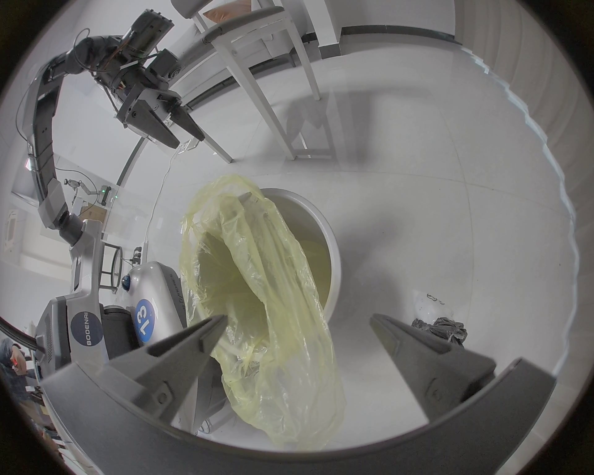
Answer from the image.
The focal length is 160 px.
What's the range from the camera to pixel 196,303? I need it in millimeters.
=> about 196 mm
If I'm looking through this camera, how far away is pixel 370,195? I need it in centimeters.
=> about 39.8 cm
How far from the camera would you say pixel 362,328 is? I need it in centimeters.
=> about 32.6 cm
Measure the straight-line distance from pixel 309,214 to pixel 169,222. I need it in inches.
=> about 35.6 in
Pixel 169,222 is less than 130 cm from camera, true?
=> yes
